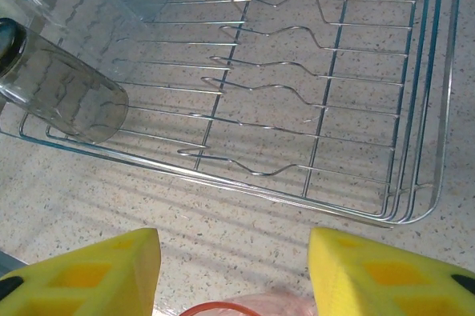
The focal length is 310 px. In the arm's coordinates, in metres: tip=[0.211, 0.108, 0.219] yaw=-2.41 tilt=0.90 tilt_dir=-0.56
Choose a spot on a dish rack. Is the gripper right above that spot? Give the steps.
Dish rack: at (290, 84)
Spot straight below the gripper: (311, 252)
Gap right in the image: about -0.006 m
Gap up in the image: about 0.169 m
Image right, in the arm's axes = (cos(yaw), sin(yaw)) = (cos(-2.41), sin(-2.41)) = (-0.744, -0.668)
Image up, in the arm's axes = (-sin(yaw), cos(yaw)) = (0.668, -0.744)
Move = gap right * image right + gap up * image up = -0.006 * (-0.744, -0.668) + 0.169 * (0.668, -0.744) = (0.117, -0.122) m
Target = tip + move = (0.211, 0.108) + (0.117, -0.122) = (0.328, -0.014) m
Length of the move = sqrt(0.117^2 + (-0.122)^2) = 0.169 m
Lined up (within 0.02 m)? 0.169 >= 0.02, so no
